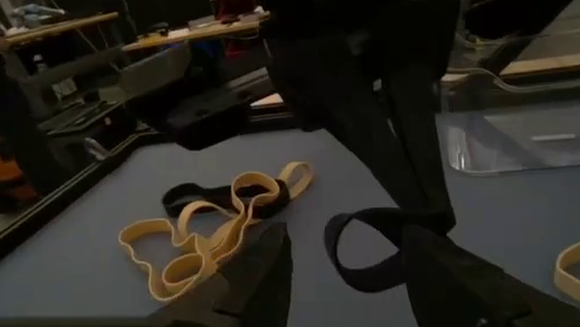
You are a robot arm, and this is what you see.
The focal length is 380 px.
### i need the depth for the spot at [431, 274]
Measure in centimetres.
Depth: 8 centimetres.

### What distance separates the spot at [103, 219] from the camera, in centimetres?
44 centimetres.

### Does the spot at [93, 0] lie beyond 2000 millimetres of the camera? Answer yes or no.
yes

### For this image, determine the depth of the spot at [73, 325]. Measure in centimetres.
It's about 4 centimetres away.

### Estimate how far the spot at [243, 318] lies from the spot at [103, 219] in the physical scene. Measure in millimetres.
The distance is about 438 millimetres.

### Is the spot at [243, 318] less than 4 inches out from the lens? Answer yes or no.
yes

